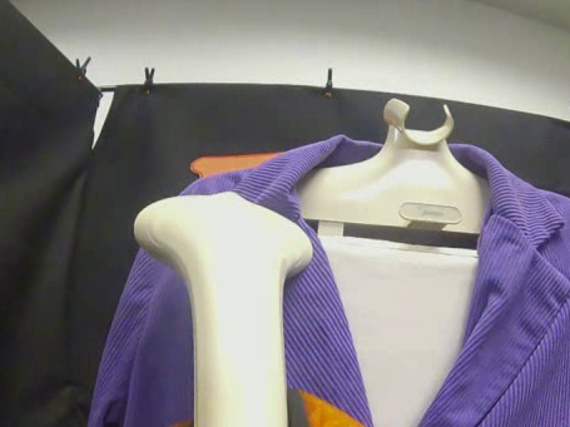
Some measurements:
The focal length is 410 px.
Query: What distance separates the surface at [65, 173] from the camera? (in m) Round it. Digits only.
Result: 1.04
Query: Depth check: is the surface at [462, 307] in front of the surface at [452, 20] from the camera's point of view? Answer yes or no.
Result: yes
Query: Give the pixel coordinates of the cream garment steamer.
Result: [234, 380]
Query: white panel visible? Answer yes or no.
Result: yes
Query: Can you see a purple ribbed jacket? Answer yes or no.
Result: yes
